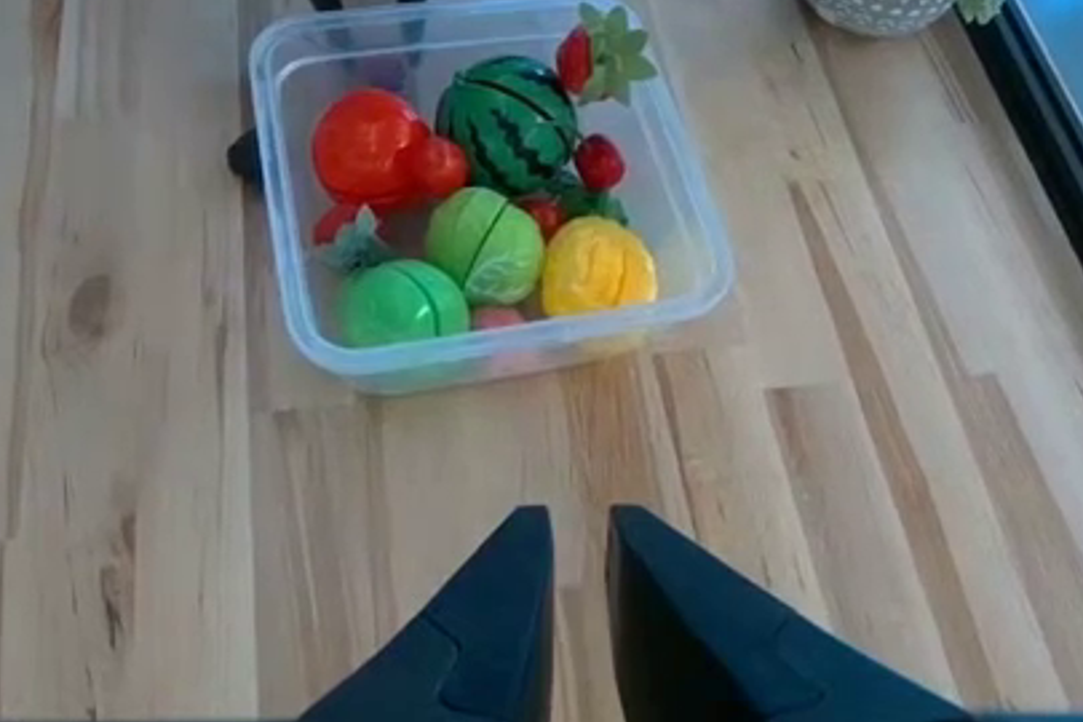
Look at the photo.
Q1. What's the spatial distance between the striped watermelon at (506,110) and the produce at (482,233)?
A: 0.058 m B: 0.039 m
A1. A

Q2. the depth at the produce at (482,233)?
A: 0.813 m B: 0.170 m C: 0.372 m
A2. C

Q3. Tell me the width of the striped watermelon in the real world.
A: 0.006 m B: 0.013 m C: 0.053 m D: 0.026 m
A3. C

